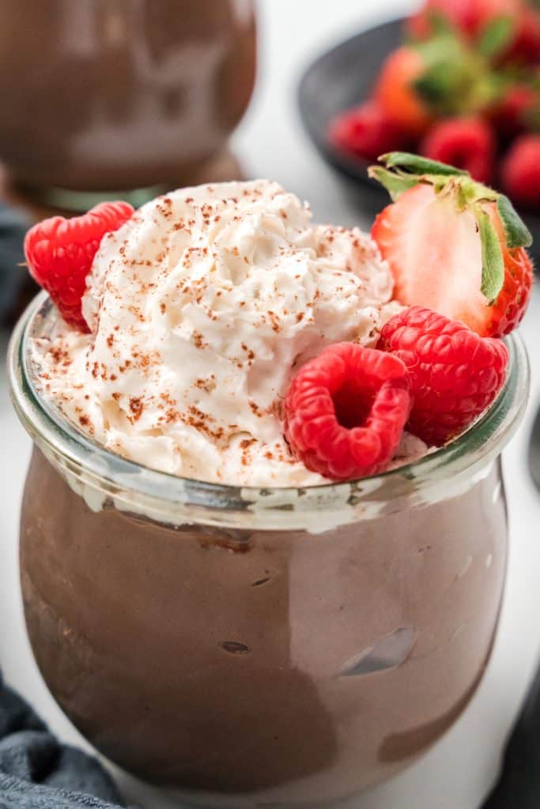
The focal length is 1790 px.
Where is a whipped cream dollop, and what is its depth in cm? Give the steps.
Pixel: (211, 329)
Edges: (85, 430), (353, 229)
Apparent span = sqrt((353 - 85)**2 + (430 - 229)**2) = 335 px
True span ~ 4.9 cm
Depth = focal length * true span / apparent span = 1790 * 4.9 / 335 = 26.2 cm
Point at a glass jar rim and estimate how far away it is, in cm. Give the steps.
Pixel: (254, 498)
Edges: (32, 438), (481, 470)
Apparent span = sqrt((481 - 32)**2 + (470 - 438)**2) = 450 px
True span ~ 6.3 cm
Depth = focal length * true span / apparent span = 1790 * 6.3 / 450 = 25.1 cm
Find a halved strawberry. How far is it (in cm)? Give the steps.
Pixel: (452, 244)
Edges: (383, 157), (517, 324)
Apparent span = sqrt((517 - 383)**2 + (324 - 157)**2) = 214 px
True span ~ 3.3 cm
Depth = focal length * true span / apparent span = 1790 * 3.3 / 214 = 27.6 cm
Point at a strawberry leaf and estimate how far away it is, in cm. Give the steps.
Pixel: (490, 257)
Edges: (478, 205), (495, 300)
Apparent span = sqrt((495 - 478)**2 + (300 - 205)**2) = 97 px
True span ~ 1.4 cm
Depth = focal length * true span / apparent span = 1790 * 1.4 / 97 = 25.8 cm
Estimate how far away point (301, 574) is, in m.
0.25
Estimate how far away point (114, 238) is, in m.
0.27
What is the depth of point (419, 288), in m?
0.28
